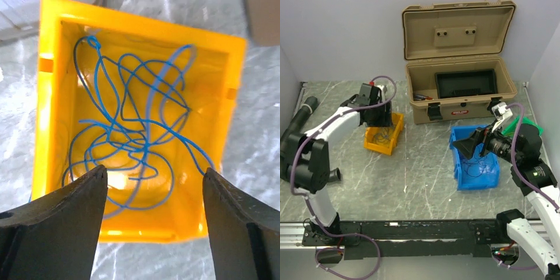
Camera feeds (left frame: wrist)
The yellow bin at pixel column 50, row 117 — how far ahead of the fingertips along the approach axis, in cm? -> 1.8
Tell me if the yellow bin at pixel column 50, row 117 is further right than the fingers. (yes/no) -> no
